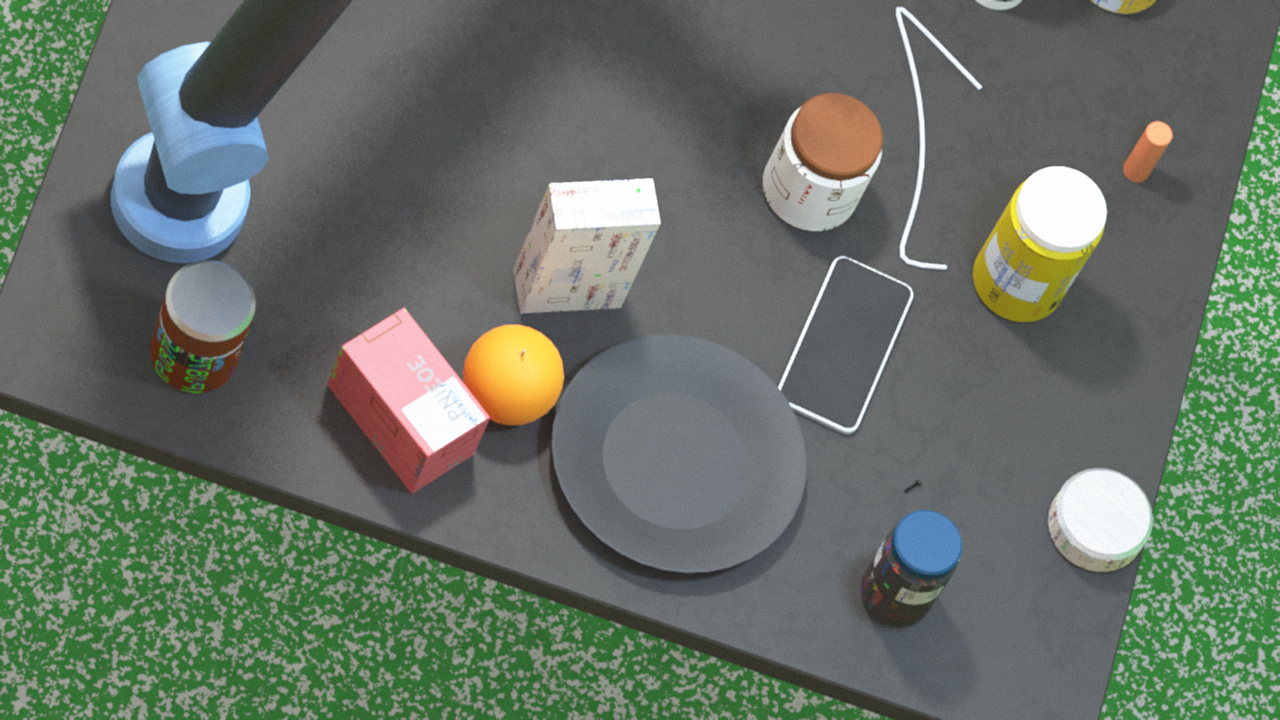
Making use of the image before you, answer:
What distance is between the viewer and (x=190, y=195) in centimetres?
454.4

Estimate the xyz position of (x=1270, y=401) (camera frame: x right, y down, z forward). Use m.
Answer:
(0.655, 0.043, 5.674)

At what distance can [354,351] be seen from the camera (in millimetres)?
4520

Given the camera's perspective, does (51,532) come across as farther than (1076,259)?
Yes

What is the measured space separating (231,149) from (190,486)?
3.229 feet

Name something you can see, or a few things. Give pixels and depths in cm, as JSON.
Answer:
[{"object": "can", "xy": [202, 326], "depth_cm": 446.5}, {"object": "jar", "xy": [1040, 244], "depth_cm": 462.8}]

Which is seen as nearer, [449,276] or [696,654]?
[449,276]

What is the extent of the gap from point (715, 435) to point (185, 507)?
0.90 m

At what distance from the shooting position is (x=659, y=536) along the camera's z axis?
4.58m

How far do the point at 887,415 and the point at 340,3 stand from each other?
678 mm

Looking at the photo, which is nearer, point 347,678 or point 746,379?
point 746,379

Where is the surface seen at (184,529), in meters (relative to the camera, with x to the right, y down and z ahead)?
(-0.447, 0.166, 5.360)

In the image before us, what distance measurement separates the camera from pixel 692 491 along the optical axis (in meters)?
4.61

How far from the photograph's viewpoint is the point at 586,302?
4.66 m

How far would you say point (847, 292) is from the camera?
4720mm

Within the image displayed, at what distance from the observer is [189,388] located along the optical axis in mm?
4547

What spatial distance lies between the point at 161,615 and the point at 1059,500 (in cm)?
106.7

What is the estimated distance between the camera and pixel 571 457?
458.9cm
